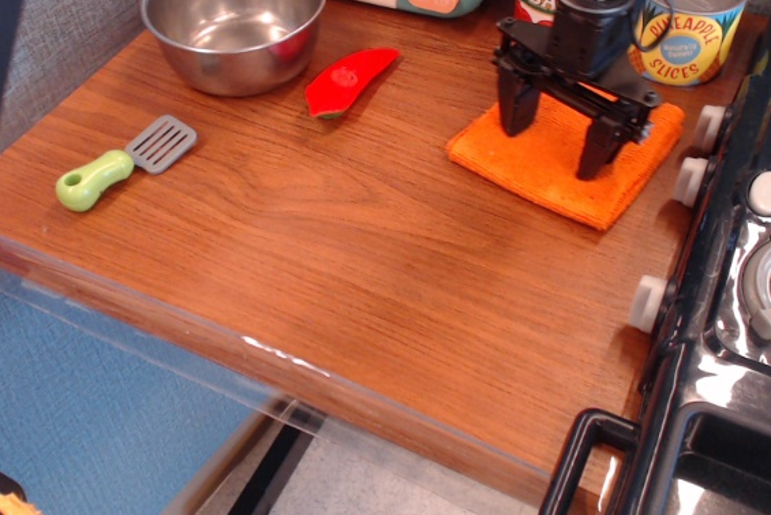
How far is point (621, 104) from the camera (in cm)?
44.6
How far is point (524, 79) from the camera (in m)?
0.487
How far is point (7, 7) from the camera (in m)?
0.148
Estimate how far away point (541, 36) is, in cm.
46.5
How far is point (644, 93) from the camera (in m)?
0.436
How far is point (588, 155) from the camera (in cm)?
46.8
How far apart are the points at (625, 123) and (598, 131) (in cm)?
1.5
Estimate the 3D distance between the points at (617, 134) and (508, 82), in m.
0.072
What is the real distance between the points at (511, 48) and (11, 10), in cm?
36.2
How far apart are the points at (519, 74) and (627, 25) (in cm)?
6.6
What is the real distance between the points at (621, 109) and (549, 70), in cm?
5.1
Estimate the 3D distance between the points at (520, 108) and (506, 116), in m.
0.012
